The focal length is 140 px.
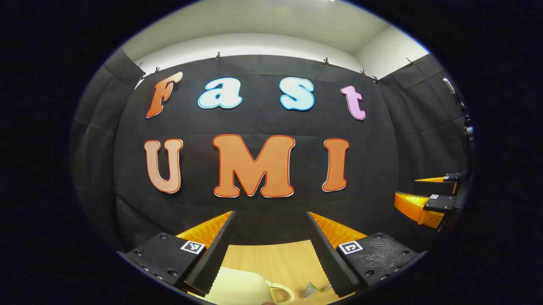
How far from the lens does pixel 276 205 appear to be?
0.605 m

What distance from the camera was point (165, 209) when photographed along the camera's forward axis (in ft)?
1.844

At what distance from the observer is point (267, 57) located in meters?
0.634

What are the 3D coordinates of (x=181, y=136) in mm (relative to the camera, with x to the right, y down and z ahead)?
(-454, -105, 574)

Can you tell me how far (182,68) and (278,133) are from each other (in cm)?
85.9

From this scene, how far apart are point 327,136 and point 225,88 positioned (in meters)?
0.600

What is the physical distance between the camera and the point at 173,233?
558 mm

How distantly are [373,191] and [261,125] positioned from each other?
0.841 meters

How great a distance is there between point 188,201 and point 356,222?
1021mm

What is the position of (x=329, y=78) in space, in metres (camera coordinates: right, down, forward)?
(0.367, -0.543, 0.666)

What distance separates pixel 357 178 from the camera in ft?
2.172

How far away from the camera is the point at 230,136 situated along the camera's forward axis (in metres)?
0.590

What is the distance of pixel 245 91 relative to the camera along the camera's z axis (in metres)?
0.616

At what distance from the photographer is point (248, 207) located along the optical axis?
0.598 m

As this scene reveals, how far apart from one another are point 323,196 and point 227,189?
47.3 centimetres

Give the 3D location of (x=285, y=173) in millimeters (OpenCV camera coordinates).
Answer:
(64, 94, 608)

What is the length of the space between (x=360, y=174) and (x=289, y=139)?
49.1 cm

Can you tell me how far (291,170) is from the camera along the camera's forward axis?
2.035ft
